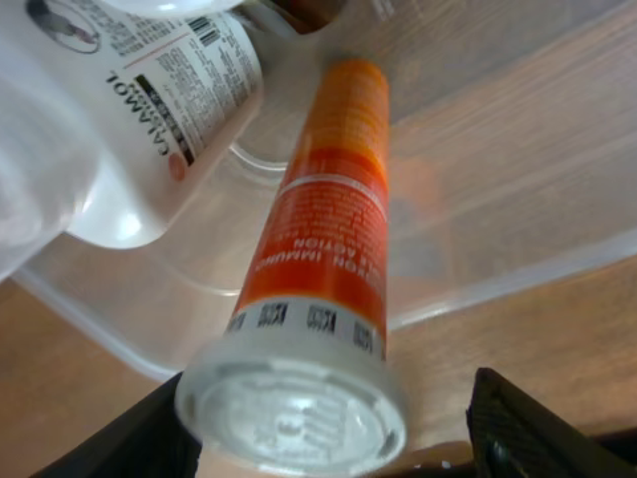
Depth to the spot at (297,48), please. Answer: Roughly 16.5 centimeters
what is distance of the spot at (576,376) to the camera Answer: Roughly 25.0 centimeters
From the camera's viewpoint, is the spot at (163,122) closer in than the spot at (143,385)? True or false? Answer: True
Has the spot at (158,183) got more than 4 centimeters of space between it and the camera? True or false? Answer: True
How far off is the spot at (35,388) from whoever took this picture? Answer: Roughly 35.4 centimeters
